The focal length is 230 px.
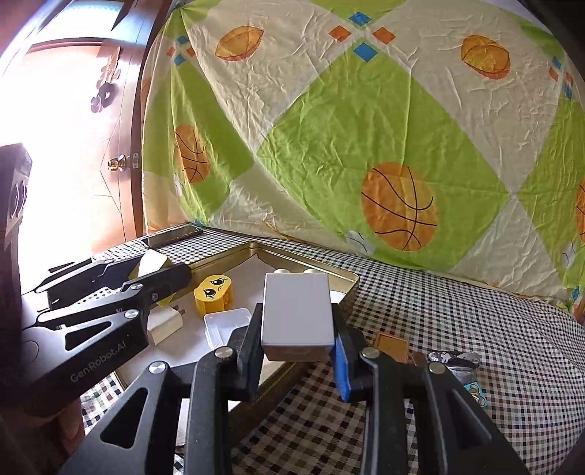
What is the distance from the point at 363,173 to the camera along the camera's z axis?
1.245ft

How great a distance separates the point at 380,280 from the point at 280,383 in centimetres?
28.4

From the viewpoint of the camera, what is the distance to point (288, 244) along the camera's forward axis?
50.9 cm

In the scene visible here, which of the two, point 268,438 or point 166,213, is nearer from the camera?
point 268,438

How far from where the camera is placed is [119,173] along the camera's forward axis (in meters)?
0.62

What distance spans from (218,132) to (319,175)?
11.08 inches

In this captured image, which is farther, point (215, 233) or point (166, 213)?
point (166, 213)

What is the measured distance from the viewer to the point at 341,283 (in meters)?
0.31

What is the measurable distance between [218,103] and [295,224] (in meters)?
0.36

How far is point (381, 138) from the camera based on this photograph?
0.34 meters

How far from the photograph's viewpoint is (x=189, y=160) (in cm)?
51.0

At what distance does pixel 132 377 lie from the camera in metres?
0.15

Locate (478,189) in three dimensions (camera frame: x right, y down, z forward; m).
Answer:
(0.335, -0.115, 0.298)

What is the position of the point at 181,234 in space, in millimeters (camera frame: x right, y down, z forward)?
(-287, -44, 517)

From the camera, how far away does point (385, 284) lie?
371 mm

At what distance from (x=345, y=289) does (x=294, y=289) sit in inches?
8.59

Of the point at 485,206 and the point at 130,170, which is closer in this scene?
the point at 485,206

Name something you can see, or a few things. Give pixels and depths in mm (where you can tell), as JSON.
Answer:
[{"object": "white plug adapter", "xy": [165, 322], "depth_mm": 205}, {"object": "clear plastic box", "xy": [227, 325]}, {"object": "crumpled foil wrapper", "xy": [453, 362], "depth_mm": 162}, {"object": "white brick", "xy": [297, 311], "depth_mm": 97}]
